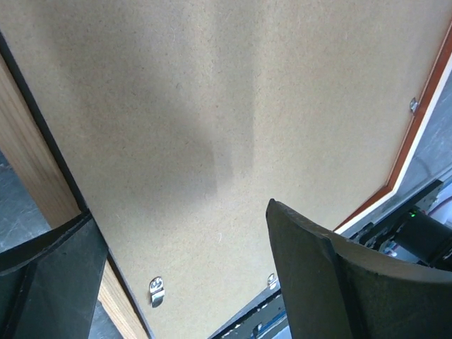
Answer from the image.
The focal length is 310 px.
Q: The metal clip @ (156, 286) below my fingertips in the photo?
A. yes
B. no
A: A. yes
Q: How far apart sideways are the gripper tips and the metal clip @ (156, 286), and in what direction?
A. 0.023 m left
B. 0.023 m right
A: A. 0.023 m left
